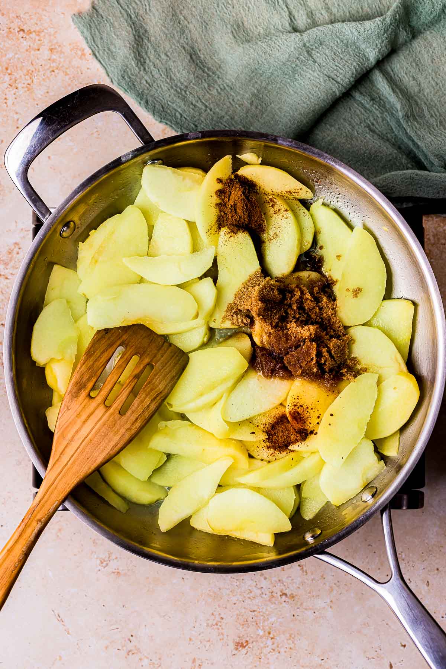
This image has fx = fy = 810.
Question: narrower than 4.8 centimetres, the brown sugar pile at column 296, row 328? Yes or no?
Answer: no

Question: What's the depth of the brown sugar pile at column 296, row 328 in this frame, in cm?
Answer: The camera is 55.6 centimetres from the brown sugar pile at column 296, row 328.

